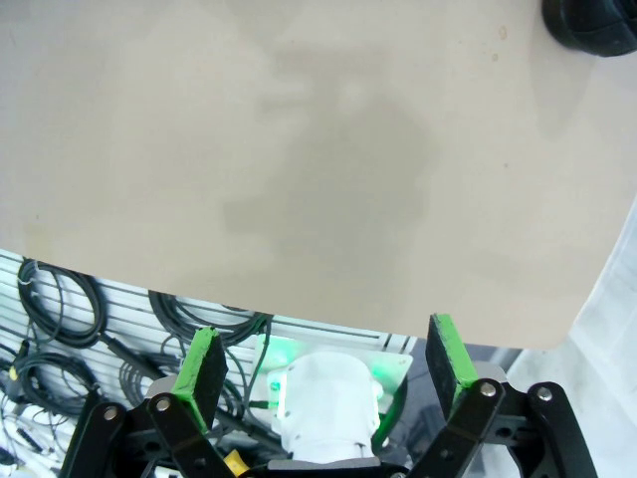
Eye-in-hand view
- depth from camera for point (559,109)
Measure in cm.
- Roughly 24.2 cm from the viewpoint.
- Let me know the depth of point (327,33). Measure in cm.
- Somewhere near 22.1 cm.
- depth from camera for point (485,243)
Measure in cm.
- The camera is 29.6 cm from point (485,243).
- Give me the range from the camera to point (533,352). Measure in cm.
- 140.4 cm from the camera.
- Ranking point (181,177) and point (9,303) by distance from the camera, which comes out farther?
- I'd go with point (9,303).
